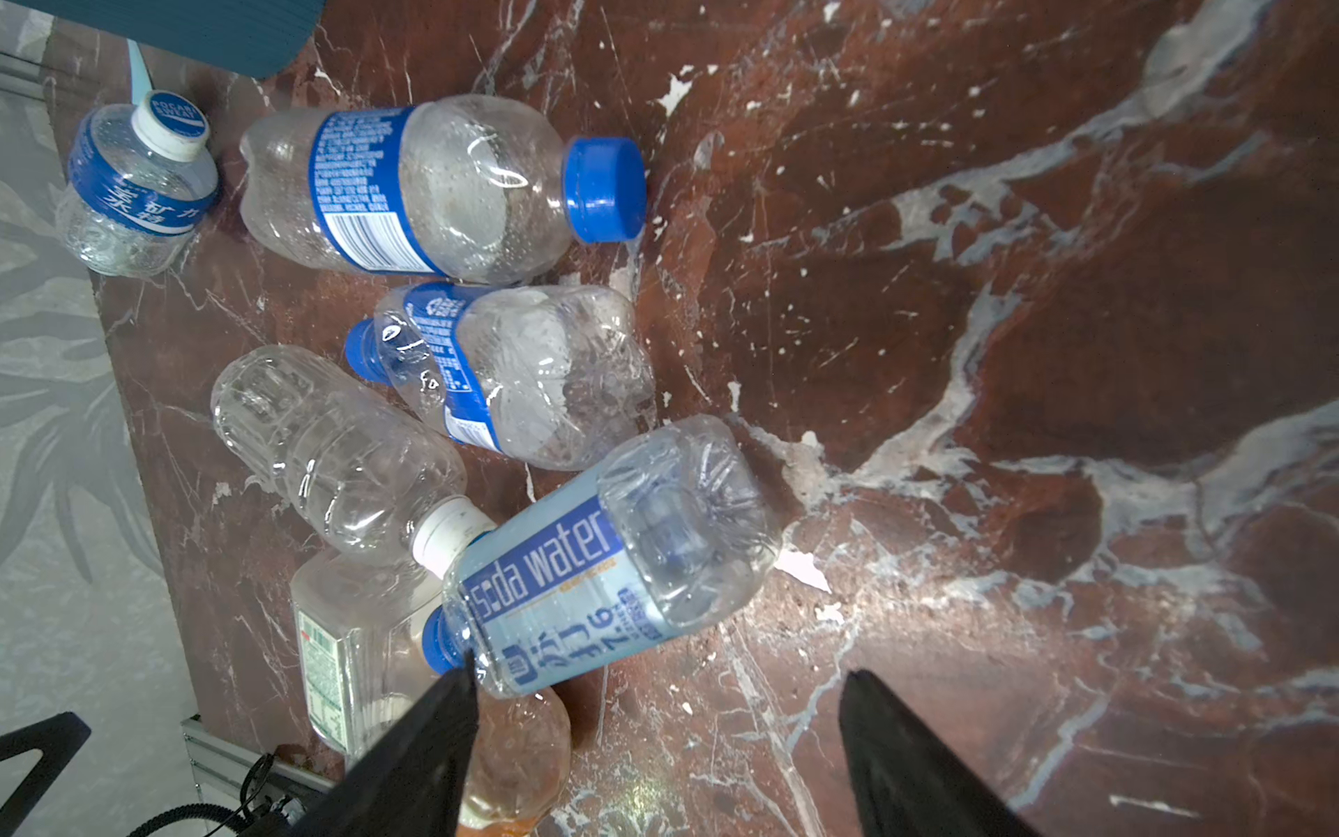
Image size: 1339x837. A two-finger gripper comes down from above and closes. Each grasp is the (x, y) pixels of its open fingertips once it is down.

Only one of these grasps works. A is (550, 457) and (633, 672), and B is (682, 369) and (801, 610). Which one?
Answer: A

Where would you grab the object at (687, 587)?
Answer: [[545, 468], [636, 665]]

